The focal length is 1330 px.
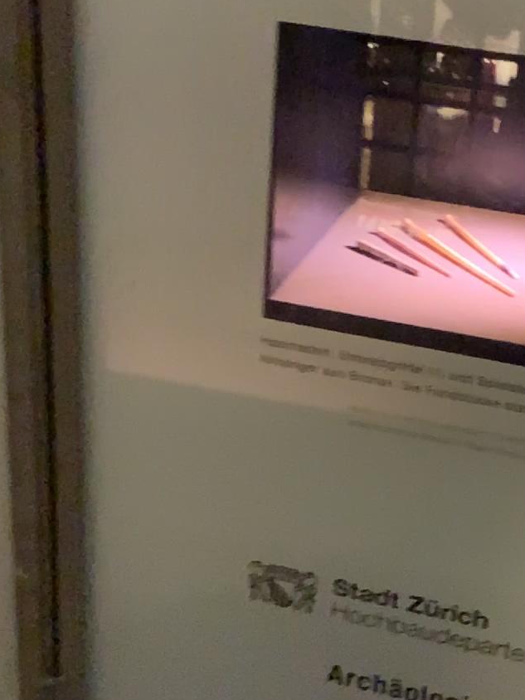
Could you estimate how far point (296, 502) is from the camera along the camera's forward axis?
0.73 m

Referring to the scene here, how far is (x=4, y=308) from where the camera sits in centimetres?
73

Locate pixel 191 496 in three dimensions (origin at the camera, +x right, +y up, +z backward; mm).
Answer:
(-39, -81, -747)

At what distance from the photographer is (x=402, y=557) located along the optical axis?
718 millimetres

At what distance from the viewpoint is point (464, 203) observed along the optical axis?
868 mm

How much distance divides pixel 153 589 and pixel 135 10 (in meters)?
0.34

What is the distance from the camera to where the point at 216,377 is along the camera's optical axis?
710mm

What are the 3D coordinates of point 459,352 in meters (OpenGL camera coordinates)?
(0.10, 0.00, -0.68)

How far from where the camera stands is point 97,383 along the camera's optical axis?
73 centimetres

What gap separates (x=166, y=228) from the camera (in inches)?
26.7

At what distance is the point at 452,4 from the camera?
1.91ft

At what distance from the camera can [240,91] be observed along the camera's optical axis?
0.63 m

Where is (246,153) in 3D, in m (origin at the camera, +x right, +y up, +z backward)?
(-0.01, 0.09, -0.64)
